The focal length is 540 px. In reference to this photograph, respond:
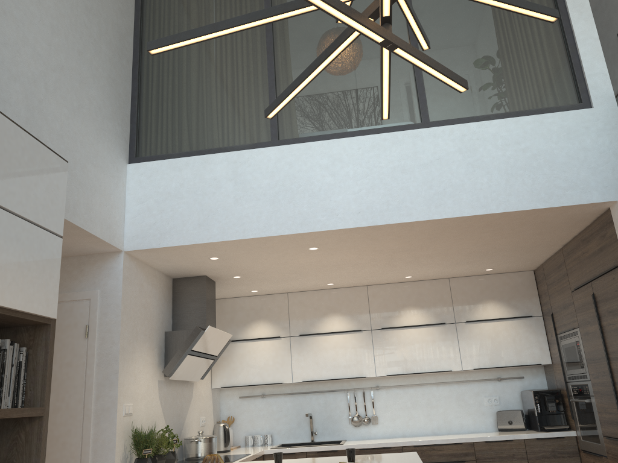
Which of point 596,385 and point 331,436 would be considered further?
point 331,436

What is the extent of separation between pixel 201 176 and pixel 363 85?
1419 mm

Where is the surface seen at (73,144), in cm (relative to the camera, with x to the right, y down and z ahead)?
(-149, -55, 338)

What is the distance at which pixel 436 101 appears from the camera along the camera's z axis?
157 inches

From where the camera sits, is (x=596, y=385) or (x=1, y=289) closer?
(x=1, y=289)

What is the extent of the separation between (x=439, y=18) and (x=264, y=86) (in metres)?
1.47

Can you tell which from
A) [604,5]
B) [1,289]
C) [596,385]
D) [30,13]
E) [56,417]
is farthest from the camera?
[604,5]

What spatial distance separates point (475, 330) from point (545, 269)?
91 centimetres

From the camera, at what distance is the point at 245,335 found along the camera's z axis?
5732mm

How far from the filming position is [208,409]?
5.45 meters

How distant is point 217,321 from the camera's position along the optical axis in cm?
581

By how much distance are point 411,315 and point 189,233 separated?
2.69 m

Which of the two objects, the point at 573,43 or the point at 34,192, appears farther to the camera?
the point at 573,43

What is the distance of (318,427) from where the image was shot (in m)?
5.66

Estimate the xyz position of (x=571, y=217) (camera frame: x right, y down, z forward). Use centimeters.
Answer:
(190, -10, 387)

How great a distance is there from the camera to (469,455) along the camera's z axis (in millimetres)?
4868

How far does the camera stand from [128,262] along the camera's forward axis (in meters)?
3.98

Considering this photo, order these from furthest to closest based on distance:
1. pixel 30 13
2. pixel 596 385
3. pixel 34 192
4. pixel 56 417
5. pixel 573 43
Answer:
pixel 596 385, pixel 573 43, pixel 56 417, pixel 30 13, pixel 34 192

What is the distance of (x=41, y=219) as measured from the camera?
2.40 meters

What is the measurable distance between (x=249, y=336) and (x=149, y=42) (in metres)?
4.65

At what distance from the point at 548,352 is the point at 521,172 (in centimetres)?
242

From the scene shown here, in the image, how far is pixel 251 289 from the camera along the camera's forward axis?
5.53 meters

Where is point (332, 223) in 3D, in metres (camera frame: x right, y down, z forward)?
(0.16, -0.05, 3.78)
